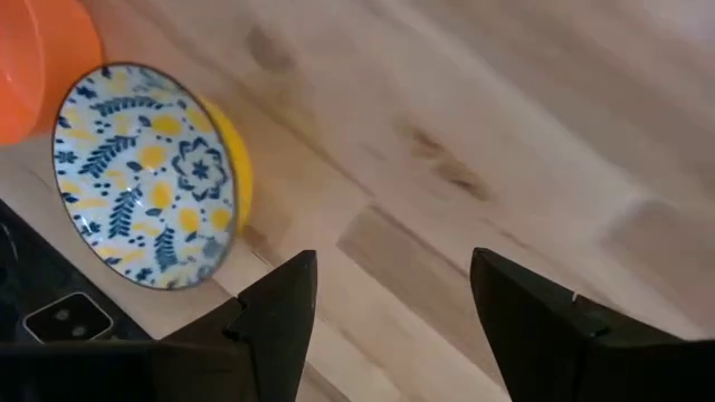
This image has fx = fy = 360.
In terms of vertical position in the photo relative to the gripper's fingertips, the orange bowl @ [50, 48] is further up.
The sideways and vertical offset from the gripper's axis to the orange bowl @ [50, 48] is 7.4 inches to the left and 2.6 inches up.
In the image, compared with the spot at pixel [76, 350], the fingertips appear higher.
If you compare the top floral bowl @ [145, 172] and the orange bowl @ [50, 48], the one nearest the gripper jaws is the top floral bowl.
